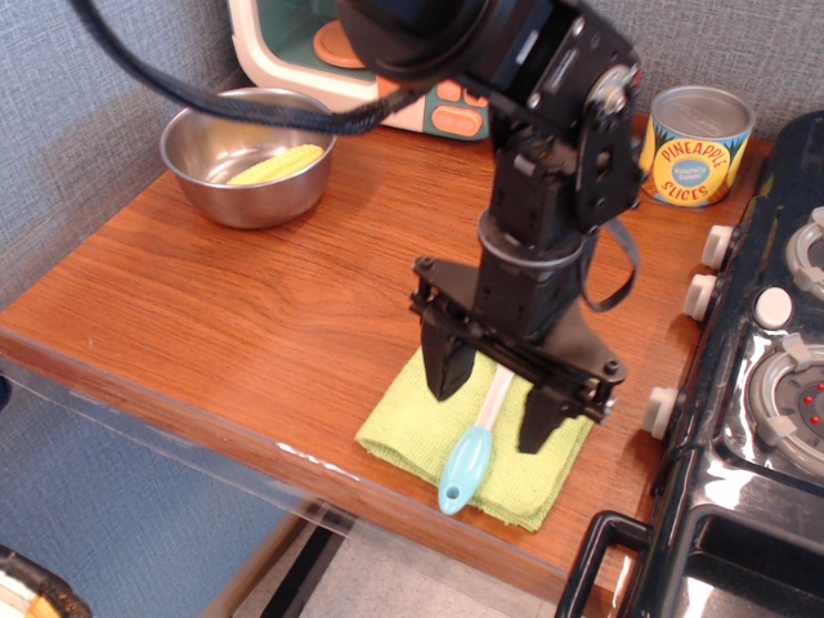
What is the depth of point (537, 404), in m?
0.324
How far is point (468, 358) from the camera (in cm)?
37.4
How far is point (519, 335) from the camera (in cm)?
31.4
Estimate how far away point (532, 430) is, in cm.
33.7
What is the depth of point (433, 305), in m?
0.346
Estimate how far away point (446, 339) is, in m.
0.341
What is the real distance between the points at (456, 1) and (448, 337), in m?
0.188
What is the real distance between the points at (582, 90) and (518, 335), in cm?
11.3
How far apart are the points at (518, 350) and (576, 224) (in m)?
0.076
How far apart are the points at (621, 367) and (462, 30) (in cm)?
17.0
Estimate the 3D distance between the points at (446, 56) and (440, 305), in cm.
17.5
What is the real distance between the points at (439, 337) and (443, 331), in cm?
0.5
